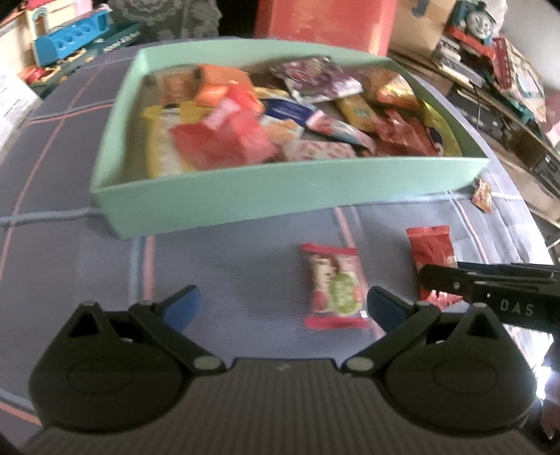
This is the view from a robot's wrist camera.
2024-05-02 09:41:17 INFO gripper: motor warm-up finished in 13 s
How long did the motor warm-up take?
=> The motor warm-up took 13 s.
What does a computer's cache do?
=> It keeps often-used data close at hand so it can be fetched faster.
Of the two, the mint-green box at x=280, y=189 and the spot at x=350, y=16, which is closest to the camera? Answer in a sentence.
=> The mint-green box at x=280, y=189 is in front.
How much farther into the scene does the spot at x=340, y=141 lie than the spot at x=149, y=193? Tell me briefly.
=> Around 0.117 metres deeper.
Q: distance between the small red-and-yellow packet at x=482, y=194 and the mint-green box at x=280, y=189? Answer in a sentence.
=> I get 0.279 metres.
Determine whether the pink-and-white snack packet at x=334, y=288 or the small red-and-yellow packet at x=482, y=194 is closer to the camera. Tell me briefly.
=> The pink-and-white snack packet, by the look of it.
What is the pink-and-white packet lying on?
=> A grey striped cloth.
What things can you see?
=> There is a pale green box full of small wrapped packets, a few loose packets on a striped cloth, and black gripper parts.
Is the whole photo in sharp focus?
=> No, parts look soft or blurry.
